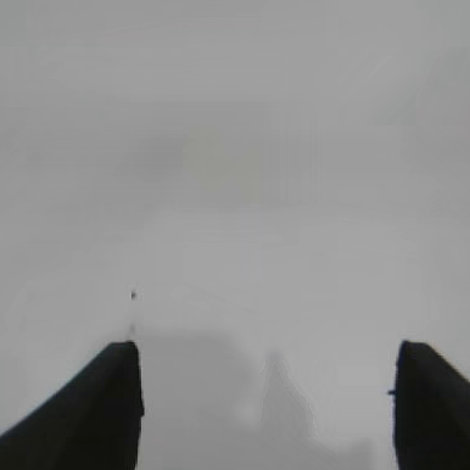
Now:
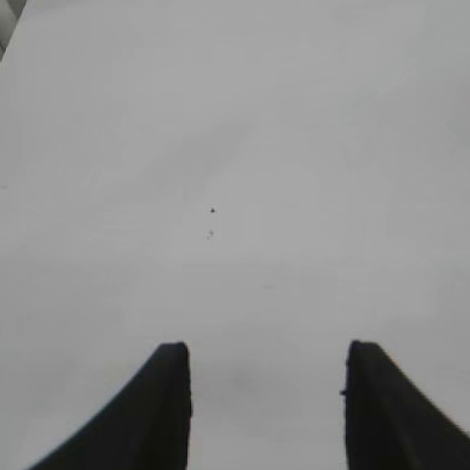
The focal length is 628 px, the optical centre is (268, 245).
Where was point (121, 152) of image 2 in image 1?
[18, 189]
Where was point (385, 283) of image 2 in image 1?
[346, 414]
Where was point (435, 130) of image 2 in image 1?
[426, 174]
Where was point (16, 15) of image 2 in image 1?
out of view
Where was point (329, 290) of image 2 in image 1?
[279, 422]
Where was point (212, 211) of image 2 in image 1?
[138, 293]
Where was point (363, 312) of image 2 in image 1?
[318, 456]
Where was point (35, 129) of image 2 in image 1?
out of view
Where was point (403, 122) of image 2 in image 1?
[387, 157]
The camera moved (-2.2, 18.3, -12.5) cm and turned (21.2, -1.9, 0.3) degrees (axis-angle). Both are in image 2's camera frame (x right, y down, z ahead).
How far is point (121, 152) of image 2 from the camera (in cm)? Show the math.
In image 1: (18, 189)
Lens distortion: small
Without the rotation = (18, 189) rotated by (-21.2, 1.9, -0.3) degrees = (34, 427)
Shift in y = 427 - 152 = 275 px
Pixels from centre = 427 - 245 = 182 px
Depth = (focal length * move down - pixels from centre * move ahead) / shift = (628 * 18.3 - 182 * (-12.5)) / 275 = (11492.4 - (-2275)) / 275 = 13767.4 / 275 = 50.1 cm
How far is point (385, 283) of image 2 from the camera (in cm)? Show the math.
In image 1: (346, 414)
Lens distortion: small
Without the rotation = (346, 414) rotated by (-21.2, 1.9, -0.3) degrees = (387, 707)
Shift in y = 707 - 283 = 424 px
Pixels from centre = 707 - 245 = 462 px
Depth = (focal length * move down - pixels from centre * move ahead) / shift = (628 * 18.3 - 462 * (-12.5)) / 424 = (11492.4 - (-5775)) / 424 = 17267.4 / 424 = 40.7 cm
